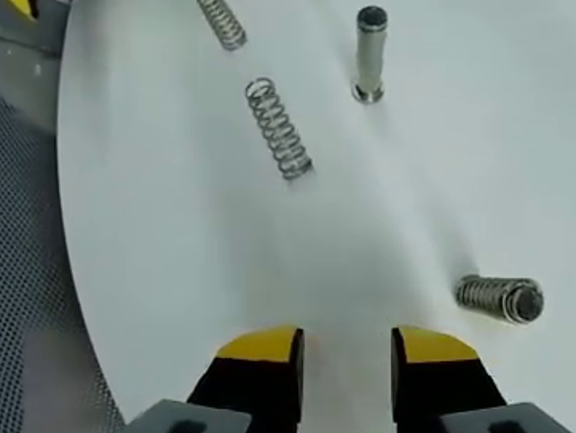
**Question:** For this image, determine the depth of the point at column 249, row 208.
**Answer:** about 6.4in

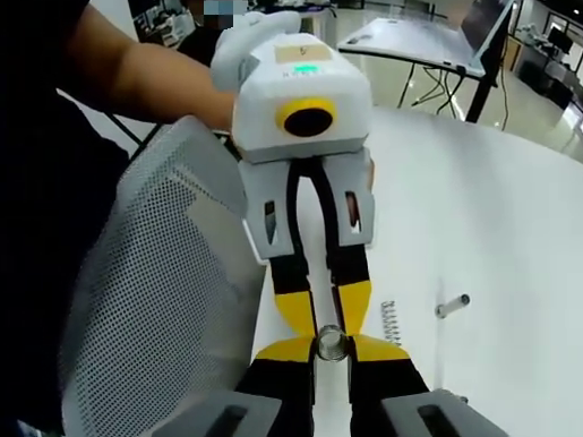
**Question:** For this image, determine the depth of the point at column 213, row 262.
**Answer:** about 10.6in

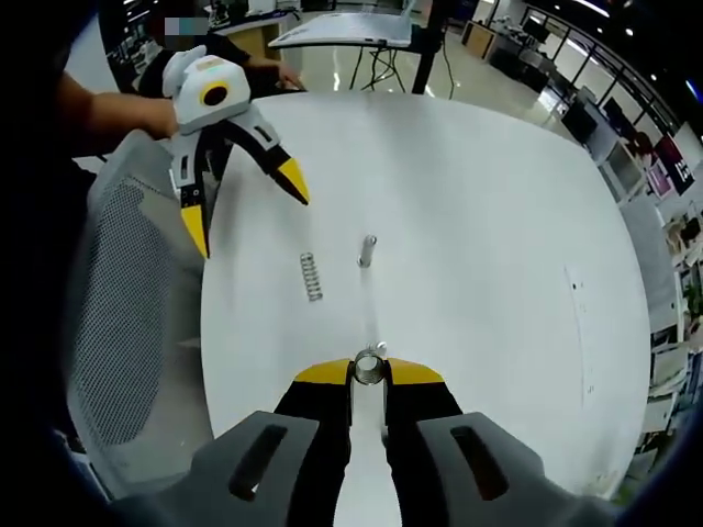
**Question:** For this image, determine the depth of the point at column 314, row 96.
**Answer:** about 15.9in

